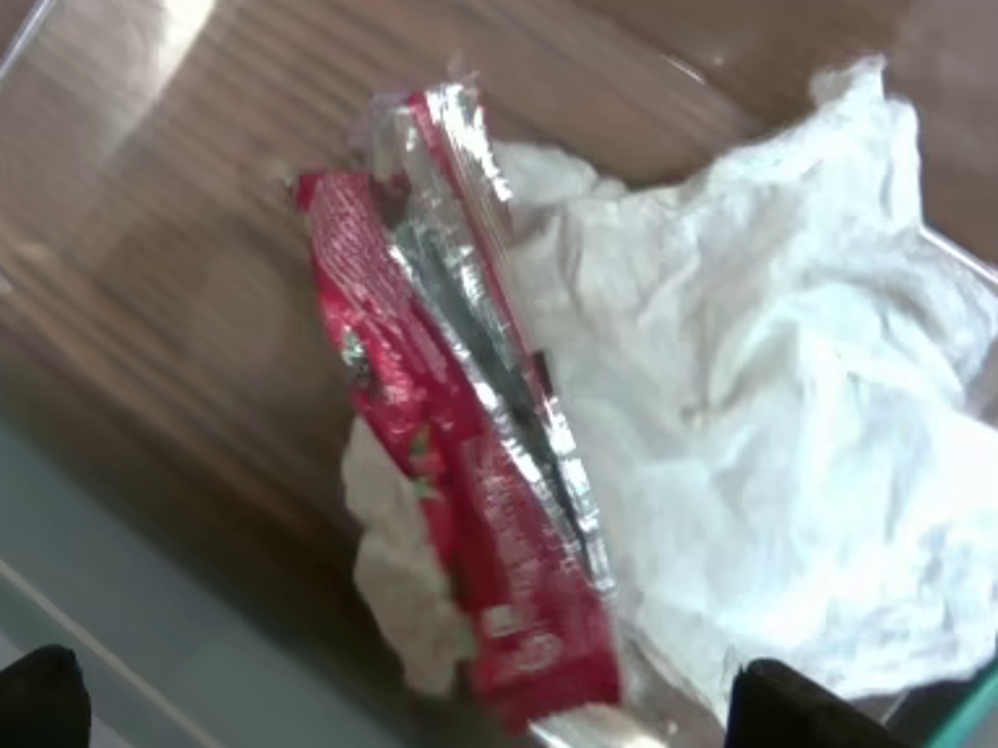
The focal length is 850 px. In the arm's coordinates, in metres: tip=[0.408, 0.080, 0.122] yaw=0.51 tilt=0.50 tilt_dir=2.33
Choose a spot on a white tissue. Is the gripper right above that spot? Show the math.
White tissue: at (840, 527)
Going straight down, the gripper lands at: (459, 577)
Error right in the picture ≈ 0.078 m
Error up in the picture ≈ 0.010 m
Picture right, in the arm's axes = (cos(yaw), sin(yaw)) = (cos(0.51), sin(0.51)) = (0.873, 0.488)
Picture up, in the arm's axes = (-sin(yaw), cos(yaw)) = (-0.488, 0.873)
Move = error right × picture right + error up × picture up = 0.078 × (0.873, 0.488) + 0.010 × (-0.488, 0.873) = (0.063, 0.047) m
Goal = tip + move = (0.408, 0.080) + (0.063, 0.047) = (0.471, 0.127) m
Distance to move = √(0.063² + 0.047²) = 0.079 m
Lined up (within 0.02 m)? 0.079 ≥ 0.02, so no
